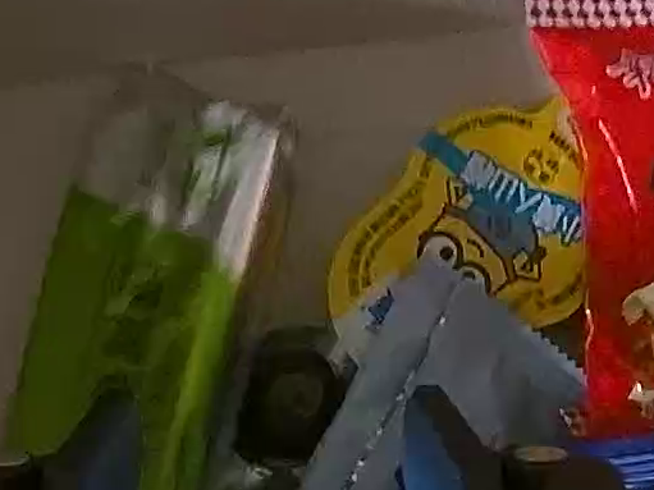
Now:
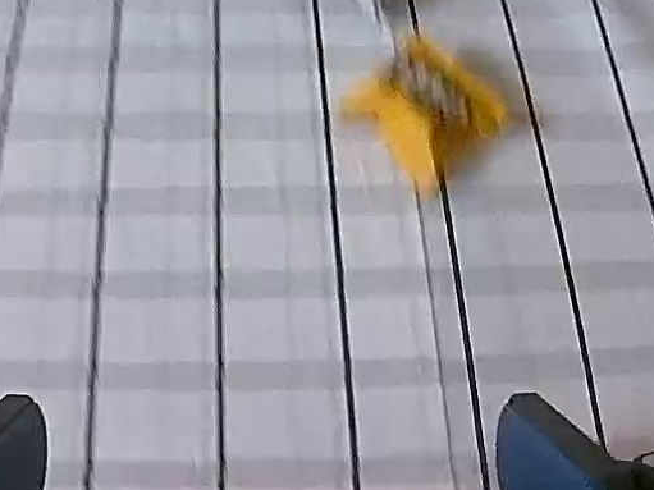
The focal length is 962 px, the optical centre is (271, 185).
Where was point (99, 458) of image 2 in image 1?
out of view
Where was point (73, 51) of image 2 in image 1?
out of view
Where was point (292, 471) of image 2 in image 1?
out of view
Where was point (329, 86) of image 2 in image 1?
out of view
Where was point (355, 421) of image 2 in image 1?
out of view
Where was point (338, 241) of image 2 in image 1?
out of view
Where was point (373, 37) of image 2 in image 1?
out of view
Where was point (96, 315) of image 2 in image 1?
out of view
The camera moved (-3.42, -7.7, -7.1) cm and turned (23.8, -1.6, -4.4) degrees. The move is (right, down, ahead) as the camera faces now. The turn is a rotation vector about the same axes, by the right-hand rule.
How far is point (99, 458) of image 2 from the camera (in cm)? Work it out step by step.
Same point in image 1: out of view, so can't triangulate
Estimated depth ≈ 32.5 cm
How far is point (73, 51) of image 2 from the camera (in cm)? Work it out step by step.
Same point in image 1: out of view, so can't triangulate
Estimated depth ≈ 42.9 cm
